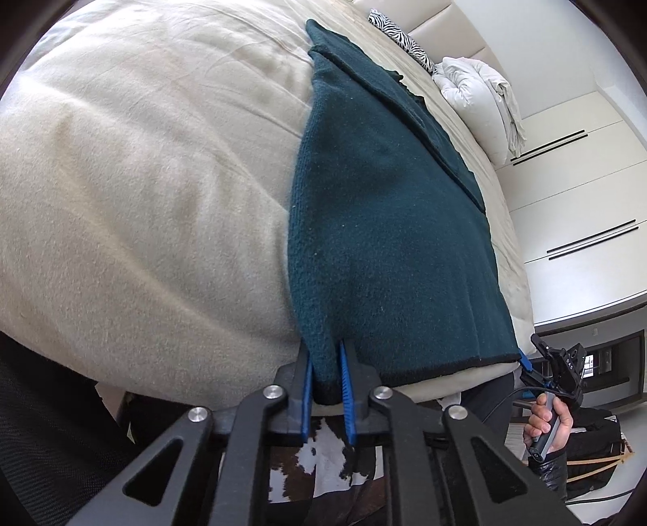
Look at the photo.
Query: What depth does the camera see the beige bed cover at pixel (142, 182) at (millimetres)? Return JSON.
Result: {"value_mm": 81}
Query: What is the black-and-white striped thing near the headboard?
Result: A zebra-print pillow
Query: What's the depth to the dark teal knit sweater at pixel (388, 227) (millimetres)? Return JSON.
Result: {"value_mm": 177}
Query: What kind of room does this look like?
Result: A bedroom
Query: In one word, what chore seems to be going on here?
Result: Folding
